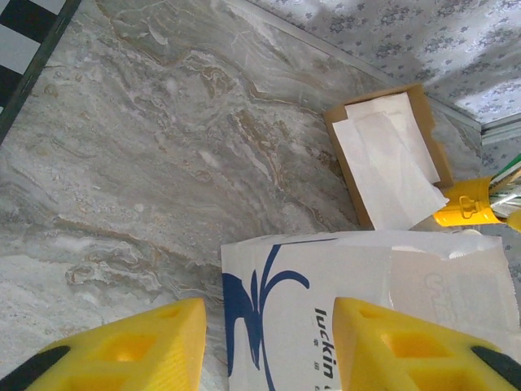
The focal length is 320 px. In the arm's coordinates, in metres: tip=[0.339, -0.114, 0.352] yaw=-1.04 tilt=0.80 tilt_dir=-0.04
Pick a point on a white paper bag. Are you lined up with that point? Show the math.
White paper bag: pixel (282, 281)
Where the gripper would land if lowered vertically: (134, 274)
Gap right in the picture: about 0.107 m
Gap up in the picture: about -0.002 m
Picture right, in the arm's axes = (cos(yaw), sin(yaw)) = (cos(-1.04), sin(-1.04)) = (0.506, -0.862)
Picture up, in the arm's axes = (-sin(yaw), cos(yaw)) = (0.862, 0.506)
Move = gap right * picture right + gap up * picture up = 0.107 * (0.506, -0.862) + (-0.002) * (0.862, 0.506) = (0.052, -0.093) m
Goal = tip + move = (0.339, -0.114) + (0.052, -0.093) = (0.391, -0.207) m
Length of the move = sqrt(0.052^2 + (-0.093)^2) = 0.107 m
Lined up (within 0.02 m)? 0.107 >= 0.02, so no
